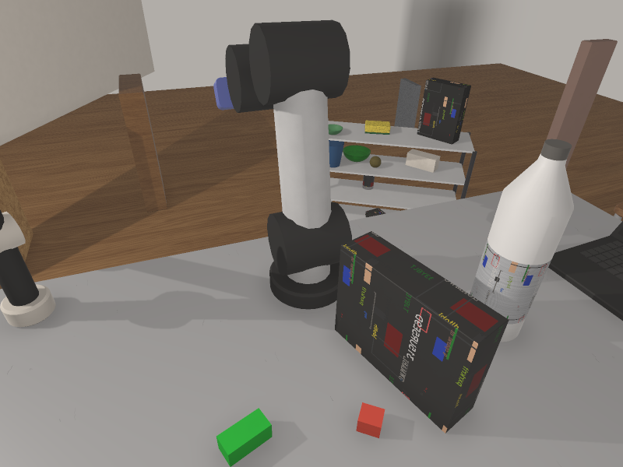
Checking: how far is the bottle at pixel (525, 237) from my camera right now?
about 54.3 cm
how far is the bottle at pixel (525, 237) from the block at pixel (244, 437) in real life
about 43.2 cm
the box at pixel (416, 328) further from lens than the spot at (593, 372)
no
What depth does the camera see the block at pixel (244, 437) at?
about 48.9 cm
